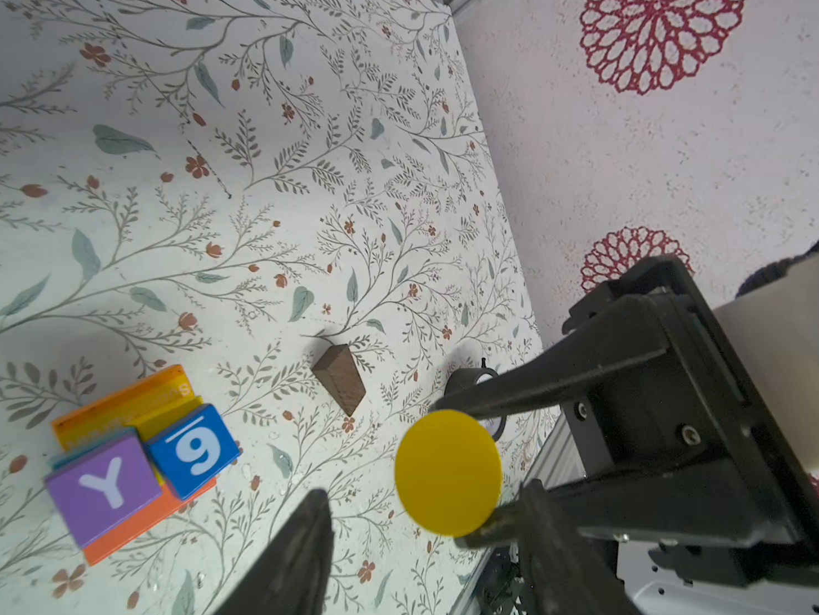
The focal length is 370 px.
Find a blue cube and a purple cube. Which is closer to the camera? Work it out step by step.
Blue cube: at (192, 451), depth: about 17.7 cm
Purple cube: at (103, 486), depth: about 15.3 cm
Compare the depths: 15.3 < 17.7
Closer: purple cube
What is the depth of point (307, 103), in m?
0.374
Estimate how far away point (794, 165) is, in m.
0.485
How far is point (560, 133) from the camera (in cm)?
64.5
